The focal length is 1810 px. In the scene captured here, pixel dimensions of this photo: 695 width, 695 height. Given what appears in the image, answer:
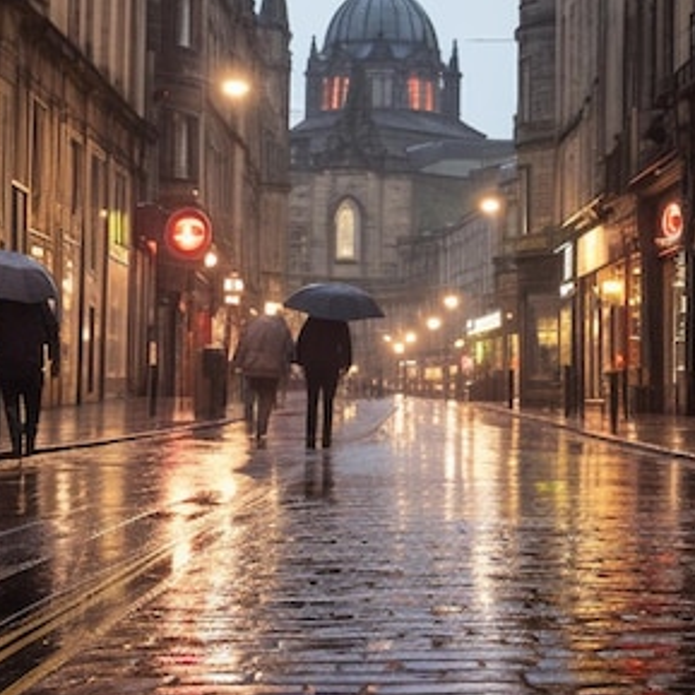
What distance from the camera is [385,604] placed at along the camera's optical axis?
24.6 ft

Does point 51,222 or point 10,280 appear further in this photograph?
point 51,222

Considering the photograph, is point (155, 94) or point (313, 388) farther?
point (155, 94)

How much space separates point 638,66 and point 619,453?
870 inches

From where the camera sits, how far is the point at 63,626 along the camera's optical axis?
679 cm

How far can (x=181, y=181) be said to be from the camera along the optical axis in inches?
2231

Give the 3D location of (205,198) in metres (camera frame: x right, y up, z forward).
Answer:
(-4.87, 5.12, 61.96)

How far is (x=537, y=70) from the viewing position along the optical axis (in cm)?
6747

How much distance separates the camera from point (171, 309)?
54.3 meters

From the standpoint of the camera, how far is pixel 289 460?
1906 centimetres

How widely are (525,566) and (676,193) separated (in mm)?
28749

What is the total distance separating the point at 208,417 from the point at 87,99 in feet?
39.7

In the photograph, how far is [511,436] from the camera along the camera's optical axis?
1099 inches

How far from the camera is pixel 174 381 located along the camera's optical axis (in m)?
52.6

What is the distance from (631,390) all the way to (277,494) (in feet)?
96.8

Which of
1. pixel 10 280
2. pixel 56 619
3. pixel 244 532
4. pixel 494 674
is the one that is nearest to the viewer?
pixel 494 674

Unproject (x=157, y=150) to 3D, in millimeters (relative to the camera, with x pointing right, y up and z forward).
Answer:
(-5923, 6154, 56289)

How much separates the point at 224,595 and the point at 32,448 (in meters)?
10.3

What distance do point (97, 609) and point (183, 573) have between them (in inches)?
52.6

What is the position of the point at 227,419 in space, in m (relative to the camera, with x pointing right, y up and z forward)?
(-2.10, -1.26, 31.68)

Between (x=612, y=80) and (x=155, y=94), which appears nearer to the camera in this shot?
(x=612, y=80)

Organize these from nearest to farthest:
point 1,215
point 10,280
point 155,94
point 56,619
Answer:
point 56,619 → point 10,280 → point 1,215 → point 155,94

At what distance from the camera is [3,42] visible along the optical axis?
30.4m
